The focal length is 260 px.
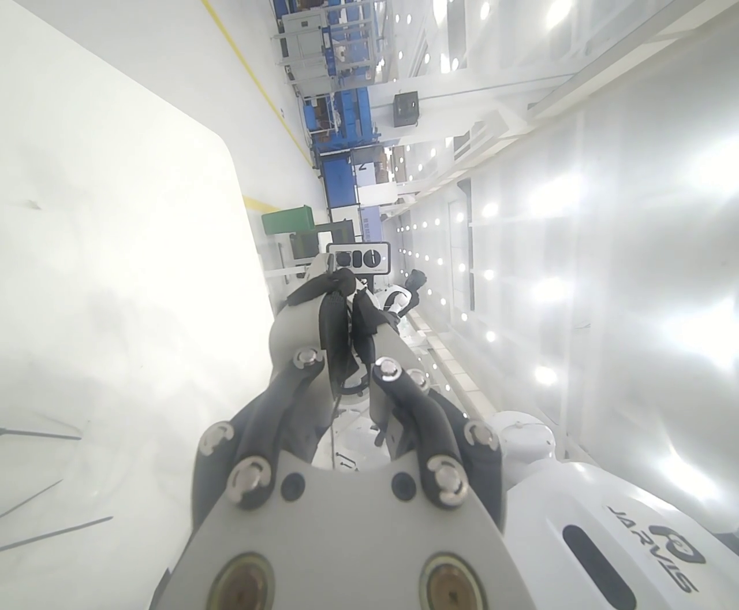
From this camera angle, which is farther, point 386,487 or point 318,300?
point 318,300

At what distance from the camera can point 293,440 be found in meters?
0.077

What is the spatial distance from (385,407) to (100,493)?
342 millimetres

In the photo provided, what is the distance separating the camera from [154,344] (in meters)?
0.341

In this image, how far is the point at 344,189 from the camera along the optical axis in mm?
6091

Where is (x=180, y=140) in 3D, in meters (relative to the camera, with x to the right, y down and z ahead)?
(-0.307, -0.287, 0.453)

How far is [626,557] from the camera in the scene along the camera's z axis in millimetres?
256

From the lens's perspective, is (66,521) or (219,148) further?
(219,148)

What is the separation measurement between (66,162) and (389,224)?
678.1cm

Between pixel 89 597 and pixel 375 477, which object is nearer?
pixel 375 477

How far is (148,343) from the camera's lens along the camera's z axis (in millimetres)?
333

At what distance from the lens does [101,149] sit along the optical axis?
308 mm

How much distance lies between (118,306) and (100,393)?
0.314 ft

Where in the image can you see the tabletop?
[116,231]

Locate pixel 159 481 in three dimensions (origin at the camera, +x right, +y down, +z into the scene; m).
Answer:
(-0.242, 0.219, 0.317)

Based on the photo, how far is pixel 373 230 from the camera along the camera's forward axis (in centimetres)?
640.6

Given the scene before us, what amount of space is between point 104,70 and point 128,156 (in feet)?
0.333

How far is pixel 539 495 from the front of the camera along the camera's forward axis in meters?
0.343
